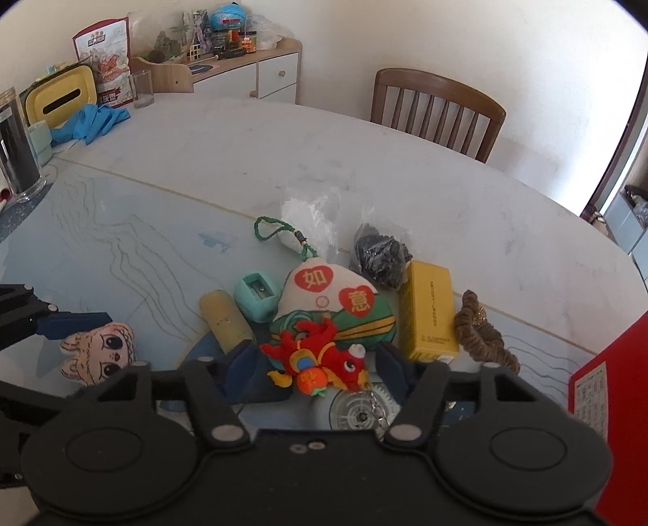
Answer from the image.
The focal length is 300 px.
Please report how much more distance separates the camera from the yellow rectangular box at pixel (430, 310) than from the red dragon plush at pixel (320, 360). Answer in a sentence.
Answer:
The distance from the camera to the yellow rectangular box at pixel (430, 310) exceeds that to the red dragon plush at pixel (320, 360) by 3.4 cm.
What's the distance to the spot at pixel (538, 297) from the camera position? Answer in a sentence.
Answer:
The depth of the spot at pixel (538, 297) is 23.7 cm.
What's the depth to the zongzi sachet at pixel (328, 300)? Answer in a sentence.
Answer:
The zongzi sachet at pixel (328, 300) appears at a camera distance of 16.9 cm.
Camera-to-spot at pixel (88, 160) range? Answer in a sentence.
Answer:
The depth of the spot at pixel (88, 160) is 34.7 cm.
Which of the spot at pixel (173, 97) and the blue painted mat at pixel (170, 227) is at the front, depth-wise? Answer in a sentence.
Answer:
Comparing the spot at pixel (173, 97) and the blue painted mat at pixel (170, 227), the smaller distance from the camera belongs to the blue painted mat at pixel (170, 227).
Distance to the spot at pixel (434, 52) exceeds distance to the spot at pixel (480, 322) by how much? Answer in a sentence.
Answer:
The camera's distance to the spot at pixel (434, 52) is greater than its distance to the spot at pixel (480, 322) by 56.1 cm.
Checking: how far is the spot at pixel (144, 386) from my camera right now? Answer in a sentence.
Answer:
The spot at pixel (144, 386) appears at a camera distance of 7.0 cm.
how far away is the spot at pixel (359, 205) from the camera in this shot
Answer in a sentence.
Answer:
The depth of the spot at pixel (359, 205) is 29.4 cm.
